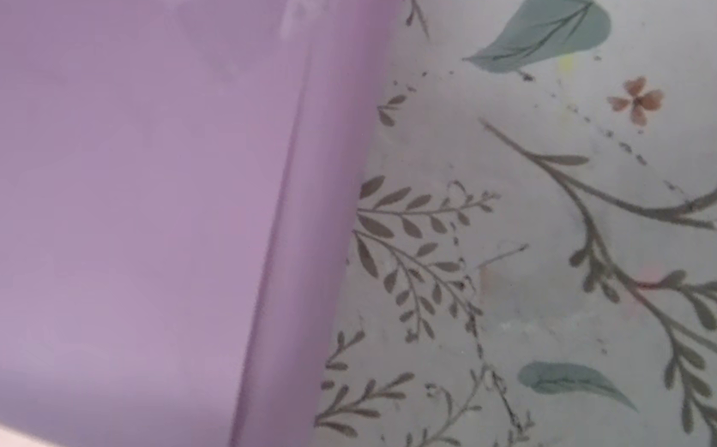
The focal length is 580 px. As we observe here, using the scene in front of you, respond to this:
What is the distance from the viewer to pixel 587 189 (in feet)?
0.484

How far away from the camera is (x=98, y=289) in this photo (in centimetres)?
6.9

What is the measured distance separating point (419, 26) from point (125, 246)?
10.4cm

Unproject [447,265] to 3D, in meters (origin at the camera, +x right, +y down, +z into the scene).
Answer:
(0.020, 0.009, 0.147)

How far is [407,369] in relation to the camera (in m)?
0.146

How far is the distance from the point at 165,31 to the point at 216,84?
1.0 centimetres

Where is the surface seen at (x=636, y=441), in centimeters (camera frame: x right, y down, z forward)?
(6.0, 4.5, 14.7)

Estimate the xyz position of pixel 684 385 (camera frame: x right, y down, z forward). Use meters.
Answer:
(0.071, 0.033, 0.147)

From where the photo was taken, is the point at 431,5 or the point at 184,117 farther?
the point at 431,5

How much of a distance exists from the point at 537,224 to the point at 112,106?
10.8cm

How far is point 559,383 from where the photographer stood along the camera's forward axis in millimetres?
147

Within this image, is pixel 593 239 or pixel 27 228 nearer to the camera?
pixel 27 228

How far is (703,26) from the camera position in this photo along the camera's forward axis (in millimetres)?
148

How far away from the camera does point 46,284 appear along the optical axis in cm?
7.0

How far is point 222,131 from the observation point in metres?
0.069

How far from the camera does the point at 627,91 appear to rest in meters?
0.148

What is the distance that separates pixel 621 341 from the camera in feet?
0.482

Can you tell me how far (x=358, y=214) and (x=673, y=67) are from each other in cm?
8.2

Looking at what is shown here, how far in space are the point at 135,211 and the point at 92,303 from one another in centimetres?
1.2

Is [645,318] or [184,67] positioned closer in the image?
[184,67]
